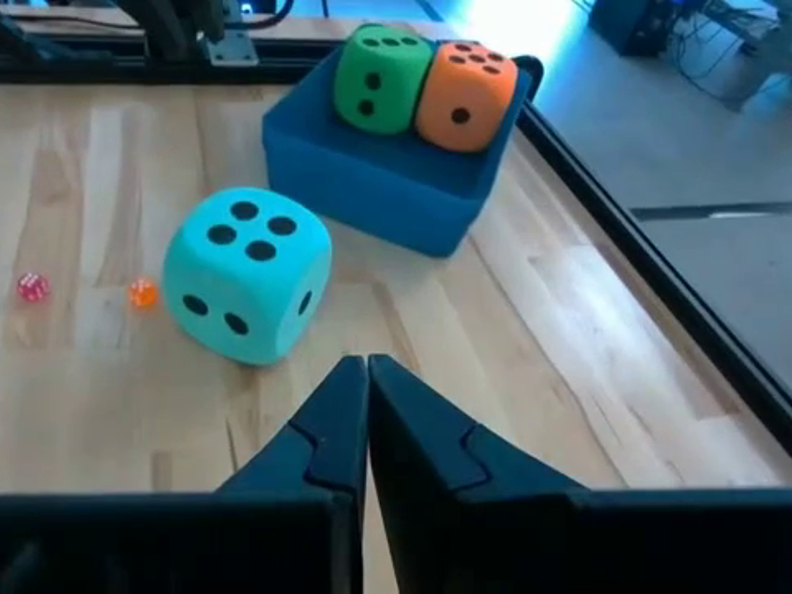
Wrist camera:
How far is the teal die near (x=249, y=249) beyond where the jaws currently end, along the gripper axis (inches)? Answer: About 7.7 in, forward only.
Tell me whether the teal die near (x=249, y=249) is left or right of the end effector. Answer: Easy: left.
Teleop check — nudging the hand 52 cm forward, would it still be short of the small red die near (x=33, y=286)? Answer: No
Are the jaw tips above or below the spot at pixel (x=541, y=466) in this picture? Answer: The jaw tips appear above the spot at pixel (x=541, y=466) in the picture.
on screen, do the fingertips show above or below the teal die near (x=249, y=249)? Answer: The fingertips appear below the teal die near (x=249, y=249) in the 2D image.
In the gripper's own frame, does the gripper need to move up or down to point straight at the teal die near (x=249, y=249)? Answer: To aim directly at the teal die near (x=249, y=249), the end effector must shift, in its own frame, down.
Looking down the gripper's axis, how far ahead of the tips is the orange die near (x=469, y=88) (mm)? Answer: Still 428 mm.
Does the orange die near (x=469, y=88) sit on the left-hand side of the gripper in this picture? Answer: No
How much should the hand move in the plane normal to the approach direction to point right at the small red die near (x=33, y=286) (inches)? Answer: It's 8.0 in to the left and 2.5 in down in the gripper's frame.
